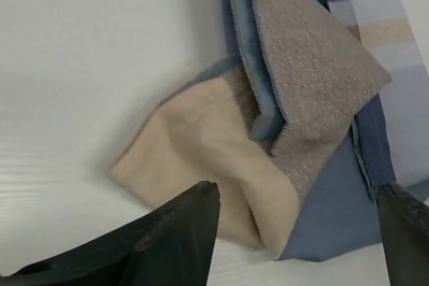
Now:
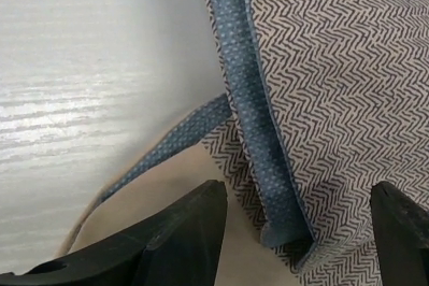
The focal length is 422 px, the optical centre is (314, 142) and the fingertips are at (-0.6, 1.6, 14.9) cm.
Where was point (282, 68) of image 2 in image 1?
[271, 36]
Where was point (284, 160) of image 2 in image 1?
[271, 84]
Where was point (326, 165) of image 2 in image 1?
[290, 89]
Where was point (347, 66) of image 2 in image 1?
[300, 41]
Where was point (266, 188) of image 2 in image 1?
[260, 96]
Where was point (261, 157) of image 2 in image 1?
[259, 80]
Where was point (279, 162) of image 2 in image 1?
[266, 86]
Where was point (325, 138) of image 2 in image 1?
[289, 74]
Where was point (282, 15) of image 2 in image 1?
[270, 14]
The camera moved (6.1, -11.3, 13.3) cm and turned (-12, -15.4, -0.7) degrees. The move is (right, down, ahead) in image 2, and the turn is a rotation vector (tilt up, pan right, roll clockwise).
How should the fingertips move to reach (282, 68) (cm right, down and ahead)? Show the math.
Same point in image 1: (271, 36)
Lens distortion: small
Corrected for the turn = (271, 36) rotated by (12, 15.4, 0.7) degrees = (389, -67)
Shift in y = -67 - 68 = -135 px
Pixels from centre = -67 - 142 = -209 px
Depth = (focal length * move down - pixels from centre * move ahead) / shift = (422 * (-11.3) - (-209) * 13.3) / (-135) = (-4768.6 - (-2779.7)) / (-135) = -1988.9 / (-135) = 14.7 cm
Right of the camera = (x - centre x) * depth / focal length = (282 - 314) * 14.7 / 422 = -1.1 cm
Down from the camera = (y - centre y) * depth / focal length = (68 - 142) * 14.7 / 422 = -2.6 cm
Offset = (right, down, depth) - fingertips = (-1.1, -2.6, 14.7) - (-0.6, 1.6, 14.9) = (-0.5, -4.2, -0.2) cm
Between the fingers? no
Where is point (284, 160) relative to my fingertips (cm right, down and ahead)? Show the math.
Same point in image 1: (271, 84)
Lens distortion: small
Corrected for the turn = (271, 84) rotated by (12, 15.4, 0.7) degrees = (388, -12)
Shift in y = -12 - 160 = -172 px
Pixels from centre = -12 - 142 = -154 px
Depth = (focal length * move down - pixels from centre * move ahead) / shift = (422 * (-11.3) - (-154) * 13.3) / (-172) = (-4768.6 - (-2048.2)) / (-172) = -2720.4 / (-172) = 15.8 cm
Right of the camera = (x - centre x) * depth / focal length = (284 - 314) * 15.8 / 422 = -1.1 cm
Down from the camera = (y - centre y) * depth / focal length = (160 - 142) * 15.8 / 422 = 0.7 cm
Offset = (right, down, depth) - fingertips = (-1.1, 0.7, 15.8) - (-0.6, 1.6, 14.9) = (-0.5, -0.9, 0.9) cm
Between the fingers? maybe
